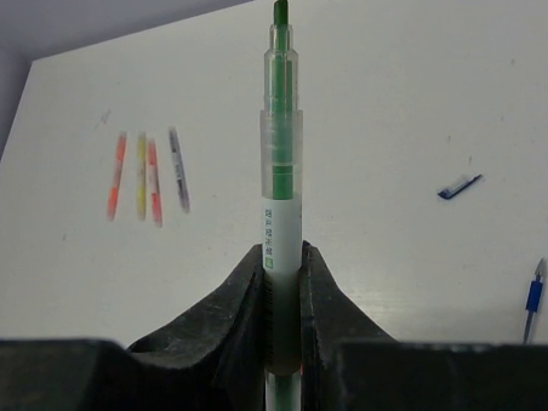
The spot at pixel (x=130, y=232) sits 71.3 centimetres from the camera.
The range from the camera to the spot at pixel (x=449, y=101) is 56.1 centimetres.
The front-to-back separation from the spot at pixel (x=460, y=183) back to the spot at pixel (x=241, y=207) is 11.9 centimetres.
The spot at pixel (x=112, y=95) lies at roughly 84.3 centimetres from the camera.
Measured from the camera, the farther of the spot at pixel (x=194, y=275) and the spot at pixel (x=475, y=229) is the spot at pixel (x=194, y=275).
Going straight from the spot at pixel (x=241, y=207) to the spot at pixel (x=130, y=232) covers 18.6 centimetres.
